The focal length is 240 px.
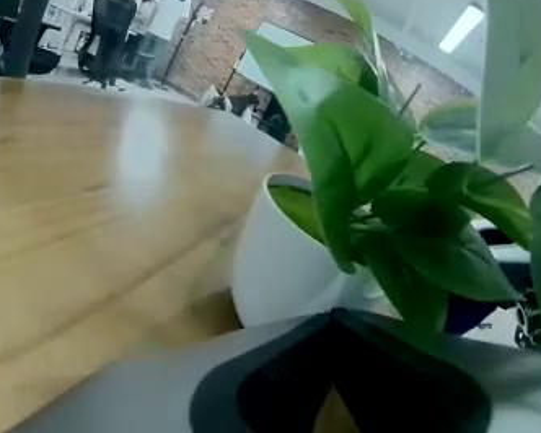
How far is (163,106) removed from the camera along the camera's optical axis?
46.3 cm

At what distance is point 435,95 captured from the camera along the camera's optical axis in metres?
2.733

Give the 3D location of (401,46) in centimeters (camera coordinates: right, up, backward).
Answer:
(177.8, 245.6, -269.5)

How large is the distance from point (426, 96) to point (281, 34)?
2.290 m

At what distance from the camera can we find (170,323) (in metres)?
0.128

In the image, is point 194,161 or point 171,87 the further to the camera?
point 171,87

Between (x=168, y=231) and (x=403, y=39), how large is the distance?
4032 mm

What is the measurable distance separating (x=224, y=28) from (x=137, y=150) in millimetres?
4105

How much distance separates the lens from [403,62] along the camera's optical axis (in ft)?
9.006

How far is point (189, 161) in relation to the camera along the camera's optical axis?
310mm

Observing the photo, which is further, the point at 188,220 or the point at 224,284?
the point at 188,220

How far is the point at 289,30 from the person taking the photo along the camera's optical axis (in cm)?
300.0

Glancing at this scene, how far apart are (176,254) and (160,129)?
263 mm

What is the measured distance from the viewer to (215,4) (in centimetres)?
315.3

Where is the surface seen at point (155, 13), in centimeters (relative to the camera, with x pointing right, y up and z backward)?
(-167.8, 263.2, -265.2)

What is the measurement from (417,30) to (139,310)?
13.798 ft

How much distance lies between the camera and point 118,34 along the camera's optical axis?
155.8 cm

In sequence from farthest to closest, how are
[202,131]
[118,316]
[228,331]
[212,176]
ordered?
[202,131] > [212,176] > [228,331] > [118,316]

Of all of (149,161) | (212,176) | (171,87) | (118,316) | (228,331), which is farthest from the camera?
(171,87)

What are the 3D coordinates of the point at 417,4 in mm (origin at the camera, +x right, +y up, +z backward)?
(1695, 2657, -2037)

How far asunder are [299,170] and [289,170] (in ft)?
0.159

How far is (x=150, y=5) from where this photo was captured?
254.3cm
